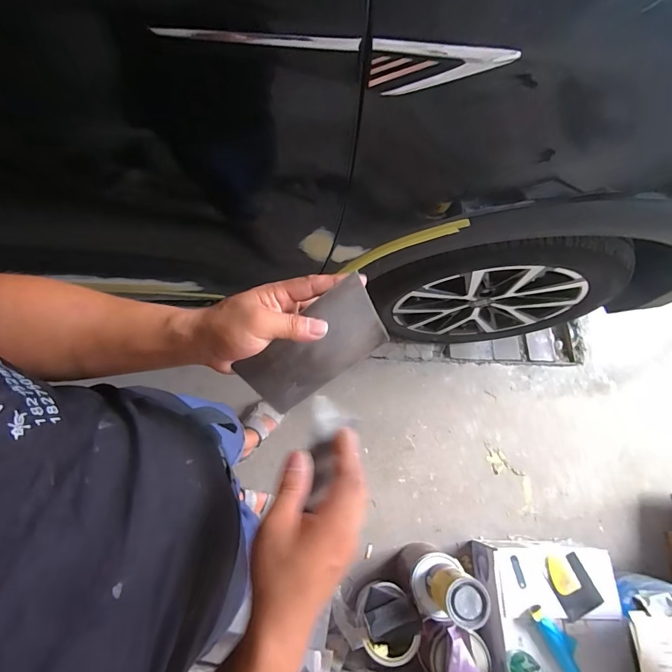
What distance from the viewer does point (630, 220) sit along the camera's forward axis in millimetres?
677

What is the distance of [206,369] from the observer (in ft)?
4.178

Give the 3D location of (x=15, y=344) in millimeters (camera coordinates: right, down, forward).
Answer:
(-269, 7, 291)

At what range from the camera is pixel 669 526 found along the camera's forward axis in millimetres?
1313

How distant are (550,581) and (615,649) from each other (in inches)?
8.07

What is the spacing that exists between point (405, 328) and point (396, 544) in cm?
71.3

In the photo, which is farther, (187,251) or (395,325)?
(395,325)

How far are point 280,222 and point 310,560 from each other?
3.026 ft

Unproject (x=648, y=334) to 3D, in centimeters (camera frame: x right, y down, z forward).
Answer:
(133.8, -0.3, 168.3)

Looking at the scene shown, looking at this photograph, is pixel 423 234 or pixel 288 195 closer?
pixel 423 234

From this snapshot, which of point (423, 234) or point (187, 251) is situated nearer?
point (423, 234)

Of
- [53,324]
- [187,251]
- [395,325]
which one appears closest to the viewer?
[53,324]

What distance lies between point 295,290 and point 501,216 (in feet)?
1.639

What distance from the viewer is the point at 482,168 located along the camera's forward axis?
2.603ft

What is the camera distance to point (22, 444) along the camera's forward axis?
0.621ft

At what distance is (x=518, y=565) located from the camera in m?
1.078

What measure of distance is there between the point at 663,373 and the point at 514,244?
1.299 meters

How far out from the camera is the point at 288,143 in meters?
0.762

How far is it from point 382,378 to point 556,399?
0.643m

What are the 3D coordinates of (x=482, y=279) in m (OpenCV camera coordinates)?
(0.367, -0.143, 0.966)

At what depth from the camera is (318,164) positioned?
0.856 metres

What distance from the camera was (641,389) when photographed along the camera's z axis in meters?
1.470

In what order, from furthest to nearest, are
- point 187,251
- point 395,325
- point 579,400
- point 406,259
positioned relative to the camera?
1. point 579,400
2. point 395,325
3. point 187,251
4. point 406,259
